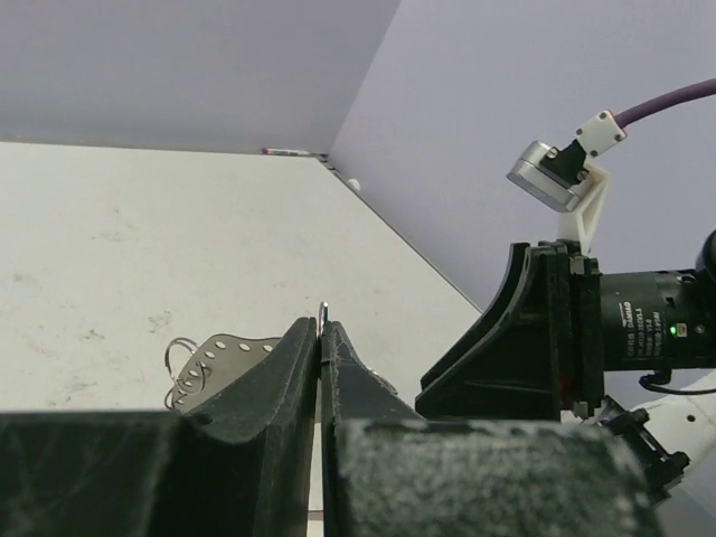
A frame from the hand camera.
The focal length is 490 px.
Prompt: How far would I have to move to get from point <293, 97> to point <301, 156> in a straight line? Use centimeters. A rough figure will do.
Response: approximately 13 cm

Prompt: Which is farther from the spot the photo was taken from, point <547, 37> or point <106, 41>?
Response: point <547, 37>

Prompt: Say whether point <293, 97> sits closer to the lens than point <316, 367> does. (Y/N)
Response: N

Prompt: So how far away from us is point <301, 156> in this picture? Use centimeters. A rough figure will do.
Response: approximately 103 cm

Prompt: So how far away from us is point <433, 222> in this picture? Use centimeters. A rough figure will do.
Response: approximately 96 cm

Prompt: Estimate, in the real 3D scene, the distance from point <433, 222> to point <106, 41>. Use centimeters. A rough figure will do.
Response: approximately 62 cm

